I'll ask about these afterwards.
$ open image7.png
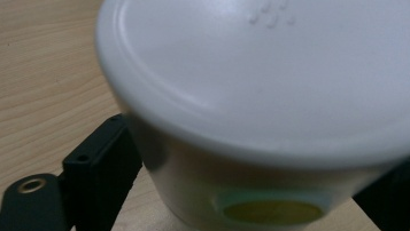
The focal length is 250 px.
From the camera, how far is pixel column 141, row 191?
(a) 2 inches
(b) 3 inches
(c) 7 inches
c

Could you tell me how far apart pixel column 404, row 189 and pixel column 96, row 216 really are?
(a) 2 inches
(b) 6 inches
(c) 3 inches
c

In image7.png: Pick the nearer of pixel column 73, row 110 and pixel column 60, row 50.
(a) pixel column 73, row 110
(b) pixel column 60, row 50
a

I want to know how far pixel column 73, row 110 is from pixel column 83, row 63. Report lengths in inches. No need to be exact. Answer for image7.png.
2 inches

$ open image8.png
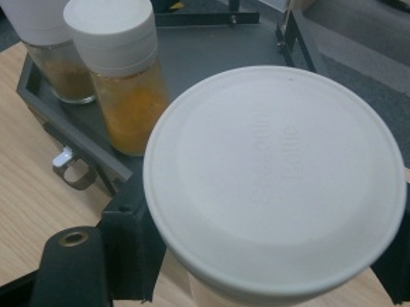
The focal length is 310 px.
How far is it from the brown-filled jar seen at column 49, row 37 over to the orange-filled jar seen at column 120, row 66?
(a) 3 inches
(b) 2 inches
a

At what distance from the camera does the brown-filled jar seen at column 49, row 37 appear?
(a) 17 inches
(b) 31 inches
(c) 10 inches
c

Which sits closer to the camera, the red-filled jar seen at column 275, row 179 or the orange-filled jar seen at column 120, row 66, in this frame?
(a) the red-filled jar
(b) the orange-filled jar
a

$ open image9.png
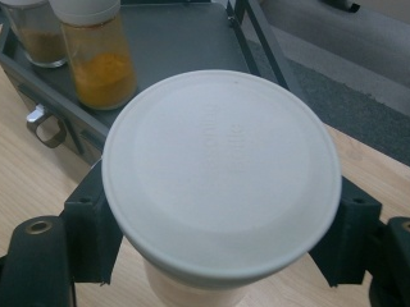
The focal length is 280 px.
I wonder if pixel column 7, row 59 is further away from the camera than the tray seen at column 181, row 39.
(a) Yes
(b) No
b

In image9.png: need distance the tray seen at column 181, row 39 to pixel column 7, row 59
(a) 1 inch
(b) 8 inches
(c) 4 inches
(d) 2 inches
b

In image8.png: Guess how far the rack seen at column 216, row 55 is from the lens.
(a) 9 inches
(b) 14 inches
b

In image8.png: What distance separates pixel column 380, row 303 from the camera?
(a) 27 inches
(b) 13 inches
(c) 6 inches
b

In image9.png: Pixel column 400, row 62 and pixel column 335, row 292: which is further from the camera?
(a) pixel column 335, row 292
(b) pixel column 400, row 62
b

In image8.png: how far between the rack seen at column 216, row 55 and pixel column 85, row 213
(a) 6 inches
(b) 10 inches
b

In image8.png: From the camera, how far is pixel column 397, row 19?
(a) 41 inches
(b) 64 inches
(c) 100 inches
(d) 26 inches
b

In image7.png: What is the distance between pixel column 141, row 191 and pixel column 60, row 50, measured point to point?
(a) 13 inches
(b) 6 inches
b

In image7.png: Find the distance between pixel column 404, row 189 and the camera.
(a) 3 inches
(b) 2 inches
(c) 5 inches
a

